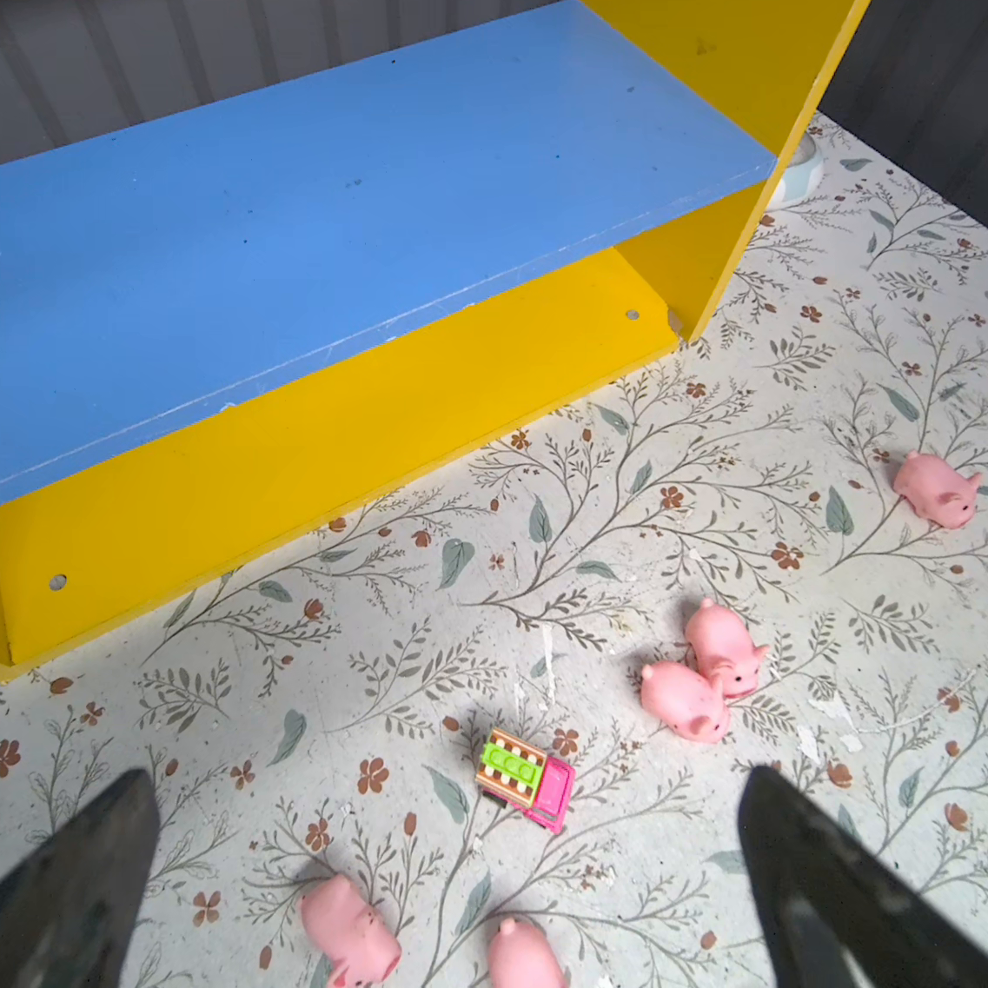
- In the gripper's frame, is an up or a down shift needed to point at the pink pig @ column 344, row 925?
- Down
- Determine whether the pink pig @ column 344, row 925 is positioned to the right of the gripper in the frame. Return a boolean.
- False
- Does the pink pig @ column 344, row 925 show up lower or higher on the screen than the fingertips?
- Lower
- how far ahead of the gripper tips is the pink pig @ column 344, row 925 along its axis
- 8.3 cm
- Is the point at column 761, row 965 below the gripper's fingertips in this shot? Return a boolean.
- True
